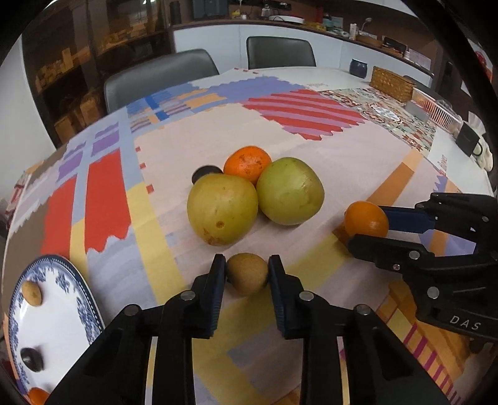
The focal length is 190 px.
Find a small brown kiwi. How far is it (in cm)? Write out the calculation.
Location: (247, 273)
Edges: (247, 252), (247, 296)
Apparent span = 296 - 252 = 44 px
Real span: about 2.6 cm
Depth = focal length * real span / apparent span = 190 * 2.6 / 44 = 11.2 cm
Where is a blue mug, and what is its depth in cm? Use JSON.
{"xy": [359, 68], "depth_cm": 57.8}
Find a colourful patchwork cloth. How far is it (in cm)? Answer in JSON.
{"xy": [311, 109], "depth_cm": 29.0}
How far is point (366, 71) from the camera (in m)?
0.58
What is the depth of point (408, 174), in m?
0.19
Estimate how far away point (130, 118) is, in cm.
31.6
